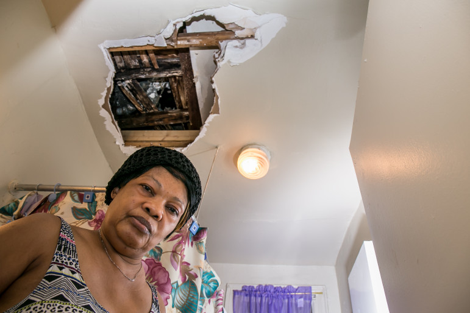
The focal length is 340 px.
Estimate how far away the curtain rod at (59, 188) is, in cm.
146.0
